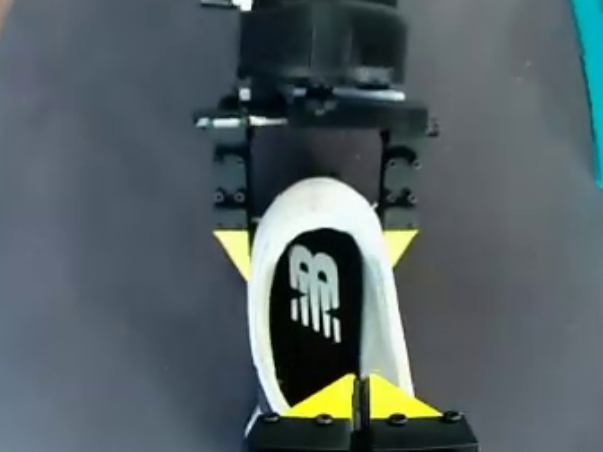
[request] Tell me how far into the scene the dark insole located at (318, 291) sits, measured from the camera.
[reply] About 22.5 centimetres.
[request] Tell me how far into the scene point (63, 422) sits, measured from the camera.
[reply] About 24.3 centimetres.
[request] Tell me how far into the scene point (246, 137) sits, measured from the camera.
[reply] About 20.4 centimetres.
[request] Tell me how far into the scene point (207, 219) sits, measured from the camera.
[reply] About 26.5 centimetres.
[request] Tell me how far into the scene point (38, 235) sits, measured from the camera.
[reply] About 25.6 centimetres.
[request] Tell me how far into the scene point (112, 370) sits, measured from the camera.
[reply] About 25.0 centimetres.
